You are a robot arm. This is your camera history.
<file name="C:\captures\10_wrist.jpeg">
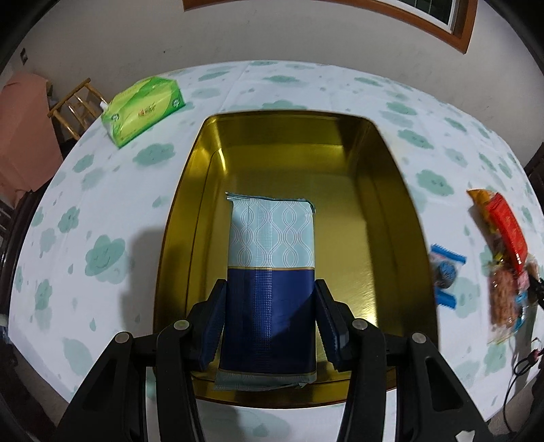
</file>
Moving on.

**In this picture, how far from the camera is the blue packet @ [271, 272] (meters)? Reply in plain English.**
The blue packet @ [271, 272] is at a depth of 0.109 m.

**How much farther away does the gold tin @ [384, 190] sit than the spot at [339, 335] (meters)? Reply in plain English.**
Taking the spot at [339, 335] as the reference, the gold tin @ [384, 190] is farther away by 0.104 m.

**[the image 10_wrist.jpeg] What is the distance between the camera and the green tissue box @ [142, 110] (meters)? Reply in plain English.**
The green tissue box @ [142, 110] lies at roughly 0.237 m from the camera.

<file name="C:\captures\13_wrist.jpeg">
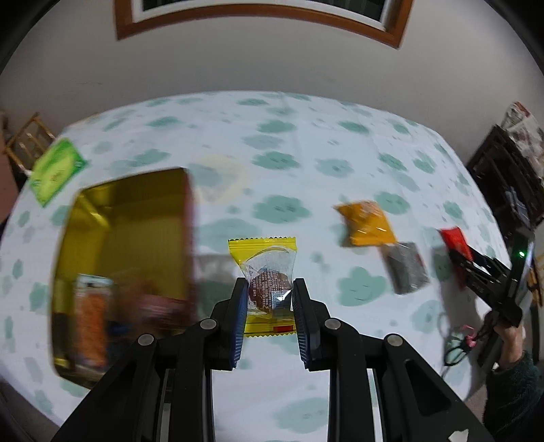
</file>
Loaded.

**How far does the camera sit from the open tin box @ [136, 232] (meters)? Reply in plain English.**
From the viewpoint of this photo, the open tin box @ [136, 232] is 0.224 m away.

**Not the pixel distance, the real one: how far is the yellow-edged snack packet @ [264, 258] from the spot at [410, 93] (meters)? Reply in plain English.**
A string stretched from the yellow-edged snack packet @ [264, 258] to the spot at [410, 93] would measure 1.517 m.

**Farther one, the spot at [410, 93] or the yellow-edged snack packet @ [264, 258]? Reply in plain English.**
From the camera's viewpoint, the farther of the spot at [410, 93] and the yellow-edged snack packet @ [264, 258] is the spot at [410, 93].

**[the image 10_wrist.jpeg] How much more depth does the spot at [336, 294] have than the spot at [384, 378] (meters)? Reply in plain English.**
Taking the spot at [384, 378] as the reference, the spot at [336, 294] is farther away by 0.108 m.

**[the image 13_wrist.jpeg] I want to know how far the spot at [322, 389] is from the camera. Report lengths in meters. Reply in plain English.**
Looking through the camera, the spot at [322, 389] is about 0.159 m away.

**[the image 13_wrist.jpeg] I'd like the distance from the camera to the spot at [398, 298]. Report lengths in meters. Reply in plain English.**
The spot at [398, 298] appears at a camera distance of 0.213 m.

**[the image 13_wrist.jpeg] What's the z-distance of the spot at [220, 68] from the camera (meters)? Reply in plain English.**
Seen from the camera, the spot at [220, 68] lies at a depth of 0.820 m.

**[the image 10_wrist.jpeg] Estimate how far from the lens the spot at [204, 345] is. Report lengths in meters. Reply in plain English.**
Seen from the camera, the spot at [204, 345] lies at a depth of 0.068 m.

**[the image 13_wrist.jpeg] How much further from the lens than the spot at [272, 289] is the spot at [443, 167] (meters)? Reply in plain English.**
Compared with the spot at [272, 289], the spot at [443, 167] is farther from the lens by 0.268 m.

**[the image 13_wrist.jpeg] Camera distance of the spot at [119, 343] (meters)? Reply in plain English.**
From the lens, the spot at [119, 343] is about 0.141 m away.

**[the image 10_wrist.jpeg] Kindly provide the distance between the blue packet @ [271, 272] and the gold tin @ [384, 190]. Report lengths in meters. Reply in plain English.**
The Euclidean distance from the blue packet @ [271, 272] to the gold tin @ [384, 190] measures 0.139 m.

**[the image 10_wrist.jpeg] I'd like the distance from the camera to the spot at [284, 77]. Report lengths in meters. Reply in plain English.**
The spot at [284, 77] lies at roughly 0.331 m from the camera.

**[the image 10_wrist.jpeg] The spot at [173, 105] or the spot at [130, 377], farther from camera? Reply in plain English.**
Of the spot at [173, 105] and the spot at [130, 377], the camera is farther from the spot at [173, 105].

